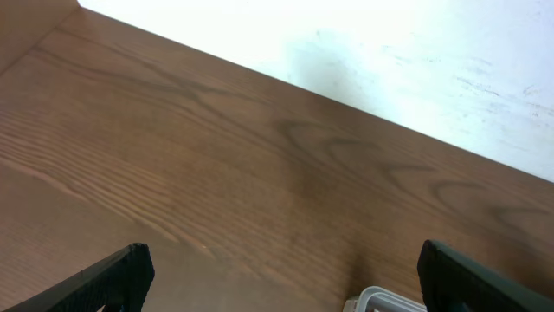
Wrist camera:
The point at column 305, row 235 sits 44 cm from the camera.
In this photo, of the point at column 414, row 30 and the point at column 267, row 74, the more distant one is the point at column 267, row 74.
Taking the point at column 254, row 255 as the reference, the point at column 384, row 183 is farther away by 7 cm.
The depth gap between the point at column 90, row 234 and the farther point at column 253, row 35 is 8 cm.
